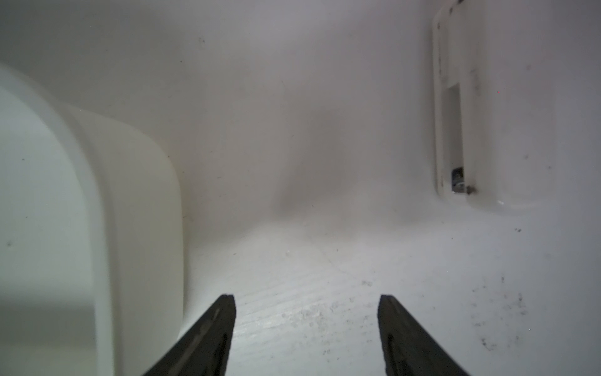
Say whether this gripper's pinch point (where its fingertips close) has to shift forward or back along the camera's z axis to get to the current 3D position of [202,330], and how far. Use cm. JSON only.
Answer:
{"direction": "back", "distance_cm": 2.0}

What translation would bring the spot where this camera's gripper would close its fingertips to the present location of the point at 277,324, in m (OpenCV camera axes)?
(-0.015, 0.033, 0.043)

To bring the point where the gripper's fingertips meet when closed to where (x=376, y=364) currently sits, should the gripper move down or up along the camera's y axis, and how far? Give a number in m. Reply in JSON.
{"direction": "down", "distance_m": 0.059}

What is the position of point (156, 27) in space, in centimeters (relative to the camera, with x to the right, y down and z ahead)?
(-8.2, -8.5, 12.0)

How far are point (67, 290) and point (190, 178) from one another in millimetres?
106

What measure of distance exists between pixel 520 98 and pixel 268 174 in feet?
0.40

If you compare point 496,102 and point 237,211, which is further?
point 237,211

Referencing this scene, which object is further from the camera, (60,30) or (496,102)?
(60,30)

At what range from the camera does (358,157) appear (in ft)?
0.42

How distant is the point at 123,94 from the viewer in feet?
0.41

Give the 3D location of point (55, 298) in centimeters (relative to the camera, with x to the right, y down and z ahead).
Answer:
(-15.7, 6.6, 13.5)

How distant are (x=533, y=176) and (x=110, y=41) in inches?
8.76

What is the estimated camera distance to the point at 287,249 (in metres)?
0.13

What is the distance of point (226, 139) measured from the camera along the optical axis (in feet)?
0.41

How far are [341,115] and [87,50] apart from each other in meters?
0.15

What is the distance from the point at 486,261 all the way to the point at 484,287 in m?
0.02

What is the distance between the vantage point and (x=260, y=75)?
123 mm

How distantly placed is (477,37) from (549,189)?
6.8cm

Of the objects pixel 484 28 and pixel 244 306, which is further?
pixel 244 306

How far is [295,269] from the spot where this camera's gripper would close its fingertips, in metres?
0.04

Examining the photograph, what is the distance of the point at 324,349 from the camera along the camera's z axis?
0.458 feet

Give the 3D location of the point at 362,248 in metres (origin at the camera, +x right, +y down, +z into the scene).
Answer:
(0.039, 0.036, 0.133)

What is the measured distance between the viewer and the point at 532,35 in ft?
0.28

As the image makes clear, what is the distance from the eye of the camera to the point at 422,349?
2.50 inches

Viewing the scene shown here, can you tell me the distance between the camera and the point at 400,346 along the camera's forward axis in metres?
0.07
